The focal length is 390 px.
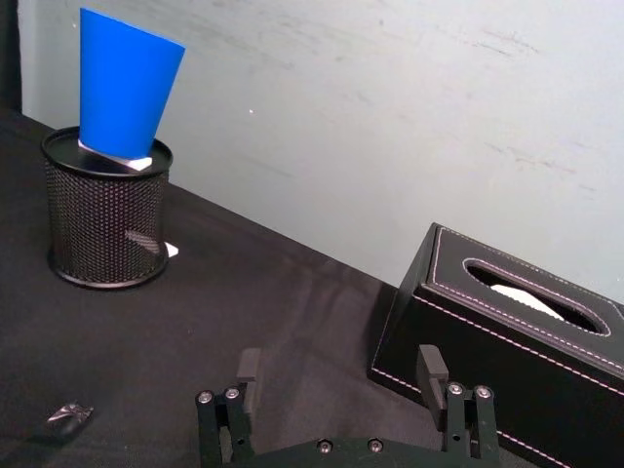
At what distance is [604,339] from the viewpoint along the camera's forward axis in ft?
0.89

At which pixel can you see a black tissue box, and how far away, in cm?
(506, 342), 24.9 cm

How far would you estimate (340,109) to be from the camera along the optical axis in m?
0.66

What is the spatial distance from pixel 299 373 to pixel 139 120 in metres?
0.21

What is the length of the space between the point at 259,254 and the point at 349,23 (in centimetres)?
43.0

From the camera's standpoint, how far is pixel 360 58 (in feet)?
2.04

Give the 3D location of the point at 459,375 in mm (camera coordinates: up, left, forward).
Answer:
(-100, -105, 270)

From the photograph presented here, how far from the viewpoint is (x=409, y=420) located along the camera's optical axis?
0.28m

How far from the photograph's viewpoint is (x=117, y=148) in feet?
0.83

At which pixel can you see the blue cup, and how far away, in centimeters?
[123,86], 23.3 centimeters

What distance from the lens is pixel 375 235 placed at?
0.73m

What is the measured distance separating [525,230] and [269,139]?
18.83 inches

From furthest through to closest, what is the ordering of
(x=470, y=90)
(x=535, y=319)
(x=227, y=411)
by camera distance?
(x=470, y=90)
(x=535, y=319)
(x=227, y=411)

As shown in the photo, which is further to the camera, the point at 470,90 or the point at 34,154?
the point at 470,90

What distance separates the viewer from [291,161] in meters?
0.72

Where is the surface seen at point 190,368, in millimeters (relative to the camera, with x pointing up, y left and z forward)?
(-89, 80, 255)

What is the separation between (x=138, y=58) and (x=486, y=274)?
11.81 inches

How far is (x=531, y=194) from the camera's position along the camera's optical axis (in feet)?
2.04

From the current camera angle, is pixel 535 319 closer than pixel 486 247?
Yes

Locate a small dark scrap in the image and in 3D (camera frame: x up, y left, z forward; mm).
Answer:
[67, 413], at (-96, 131, 204)
